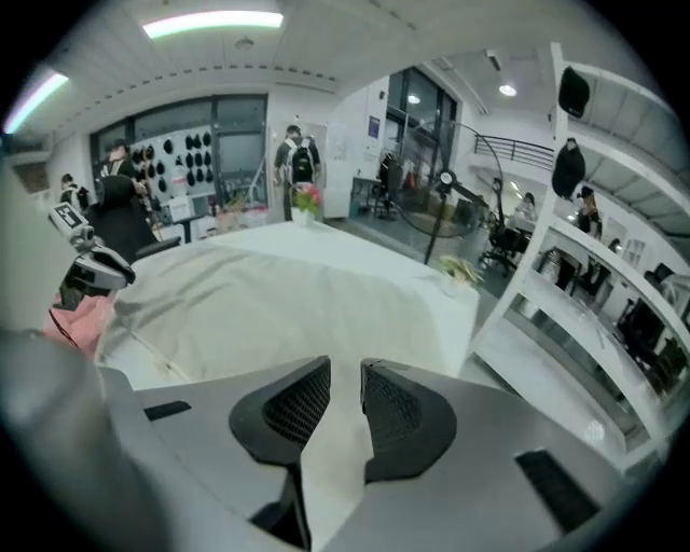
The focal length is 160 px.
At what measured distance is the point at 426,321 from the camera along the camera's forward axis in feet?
0.78

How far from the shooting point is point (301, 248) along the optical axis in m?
0.43

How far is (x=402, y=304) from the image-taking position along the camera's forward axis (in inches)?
10.56

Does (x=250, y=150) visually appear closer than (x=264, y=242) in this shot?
No

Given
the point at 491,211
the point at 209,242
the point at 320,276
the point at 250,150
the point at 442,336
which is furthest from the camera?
the point at 250,150

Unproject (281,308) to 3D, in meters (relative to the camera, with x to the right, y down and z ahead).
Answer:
(-0.096, 0.044, 0.232)

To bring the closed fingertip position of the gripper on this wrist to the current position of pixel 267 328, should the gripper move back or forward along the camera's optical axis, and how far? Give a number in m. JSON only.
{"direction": "forward", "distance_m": 0.093}

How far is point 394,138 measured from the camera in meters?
3.38

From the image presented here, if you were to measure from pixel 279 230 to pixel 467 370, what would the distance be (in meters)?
1.36

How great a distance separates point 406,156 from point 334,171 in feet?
6.53

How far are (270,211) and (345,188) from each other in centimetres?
139.2

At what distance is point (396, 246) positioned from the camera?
2.10m

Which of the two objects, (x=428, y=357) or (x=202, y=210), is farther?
(x=202, y=210)

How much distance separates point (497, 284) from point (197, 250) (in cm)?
232.6

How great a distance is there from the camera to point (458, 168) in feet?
2.64

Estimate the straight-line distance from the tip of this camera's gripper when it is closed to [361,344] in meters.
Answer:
0.10

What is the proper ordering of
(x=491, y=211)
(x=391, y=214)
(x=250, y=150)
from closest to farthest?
(x=491, y=211) < (x=250, y=150) < (x=391, y=214)

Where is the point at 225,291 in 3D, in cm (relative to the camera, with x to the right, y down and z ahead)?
(-21.1, 2.1, 24.8)

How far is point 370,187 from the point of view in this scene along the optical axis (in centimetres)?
344.9

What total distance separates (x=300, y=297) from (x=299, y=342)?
89 mm

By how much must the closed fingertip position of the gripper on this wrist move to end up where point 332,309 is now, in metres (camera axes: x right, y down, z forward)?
(-0.013, -0.007, 0.136)

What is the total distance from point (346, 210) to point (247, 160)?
82.22 inches

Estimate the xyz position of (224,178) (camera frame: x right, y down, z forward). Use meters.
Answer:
(-2.166, -1.811, 2.235)

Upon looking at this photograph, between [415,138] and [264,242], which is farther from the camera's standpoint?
[415,138]

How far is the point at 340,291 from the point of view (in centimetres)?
28.3

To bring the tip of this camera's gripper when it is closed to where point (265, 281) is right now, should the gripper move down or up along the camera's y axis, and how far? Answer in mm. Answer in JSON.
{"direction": "up", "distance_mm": 49}

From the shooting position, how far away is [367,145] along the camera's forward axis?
2.87 meters
